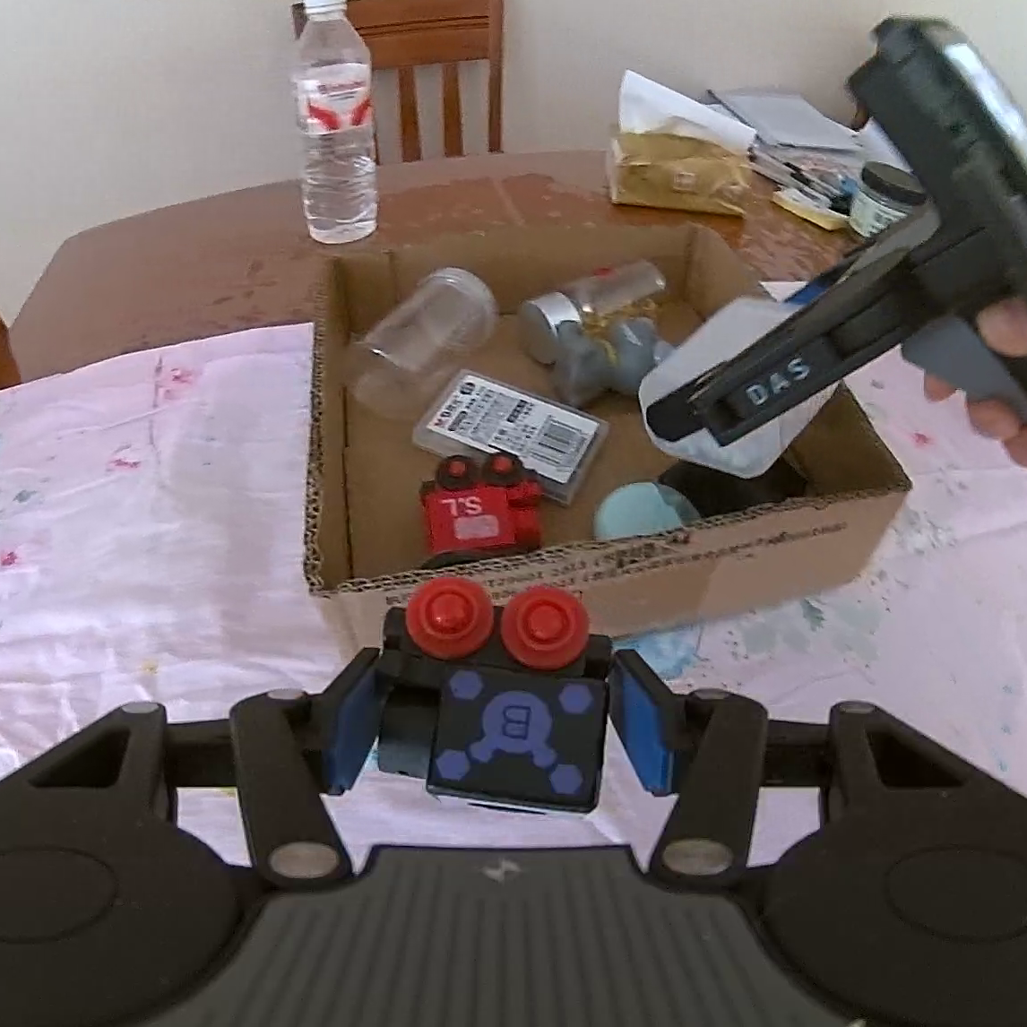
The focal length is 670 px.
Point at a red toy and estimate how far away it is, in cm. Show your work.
Position in the image: (480, 512)
Opposite edges: (424, 513), (537, 504)
Size in the image = √((537 − 424)² + (513 − 504)²) = 113 px
True size ≈ 5.0 cm
Depth = focal length × true size ÷ size in the image = 670 × 5.0 ÷ 113 = 29.6 cm
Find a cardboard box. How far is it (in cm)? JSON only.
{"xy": [759, 556], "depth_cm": 25.5}
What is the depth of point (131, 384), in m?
0.400
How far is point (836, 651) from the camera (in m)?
0.285
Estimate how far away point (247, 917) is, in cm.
5.0
